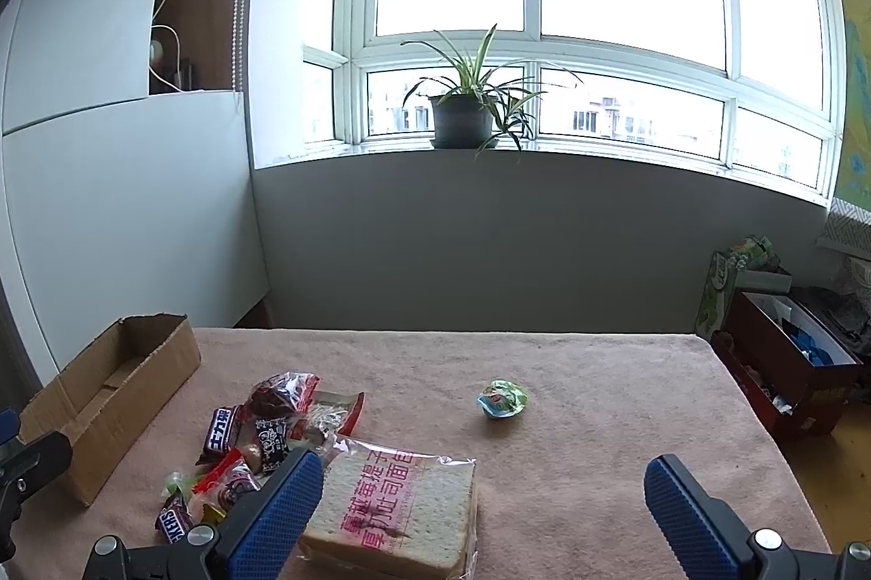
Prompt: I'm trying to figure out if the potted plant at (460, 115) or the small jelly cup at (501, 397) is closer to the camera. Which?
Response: The small jelly cup.

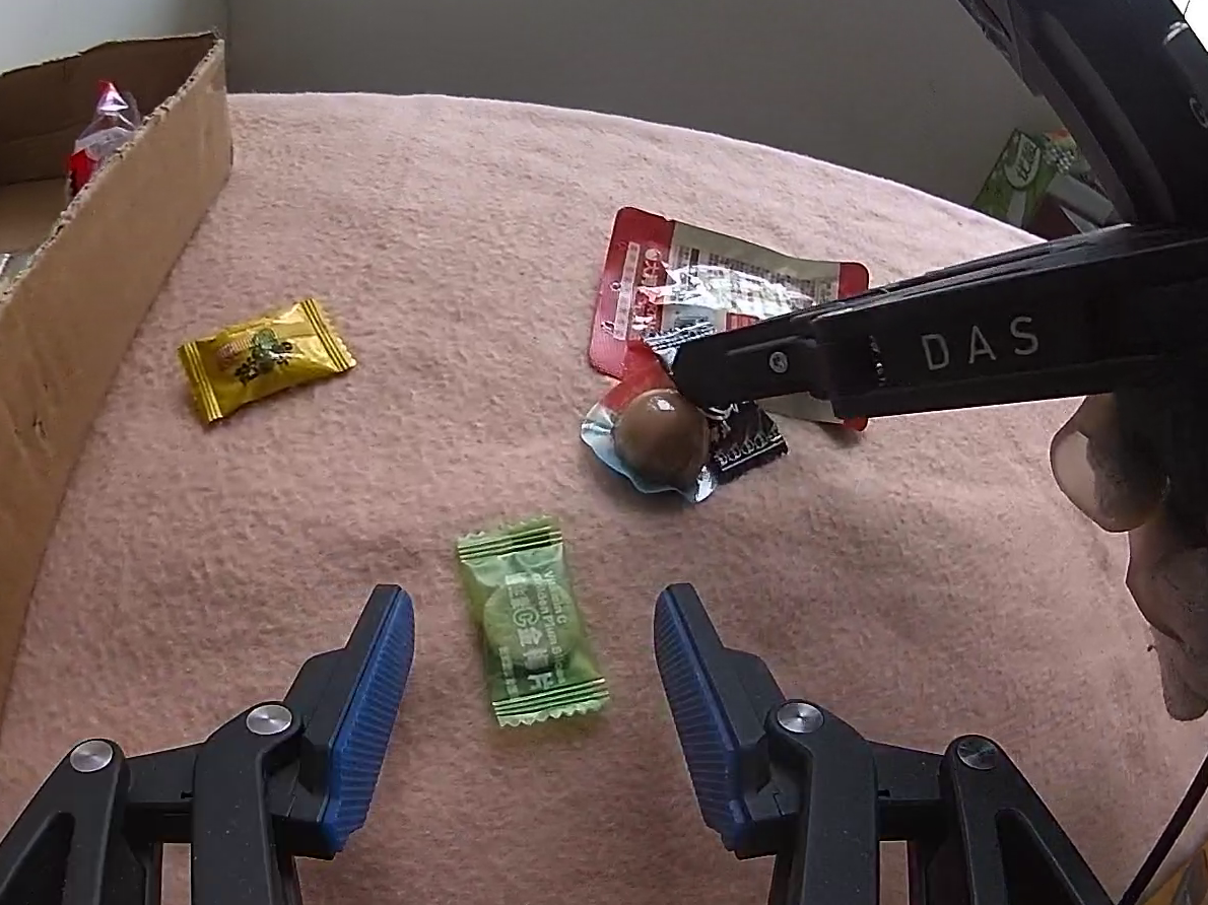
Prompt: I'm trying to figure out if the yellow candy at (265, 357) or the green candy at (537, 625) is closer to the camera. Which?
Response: The green candy.

